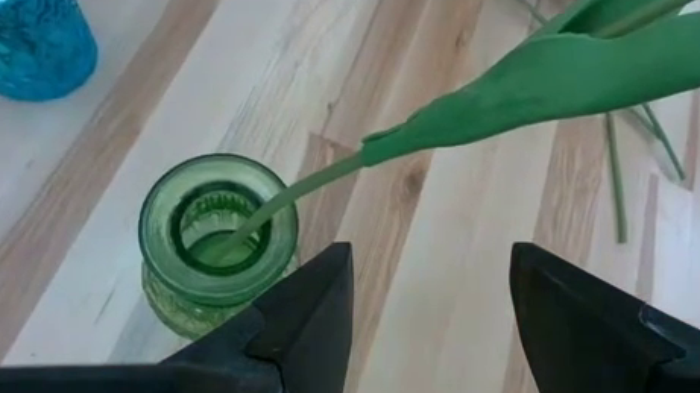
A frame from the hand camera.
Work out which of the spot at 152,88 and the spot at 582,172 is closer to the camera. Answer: The spot at 152,88.
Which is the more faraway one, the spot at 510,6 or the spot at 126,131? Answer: The spot at 510,6.
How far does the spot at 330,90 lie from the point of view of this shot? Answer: About 33.6 cm.
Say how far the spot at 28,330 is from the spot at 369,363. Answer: About 17.9 cm.
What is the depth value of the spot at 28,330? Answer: About 26.1 cm.
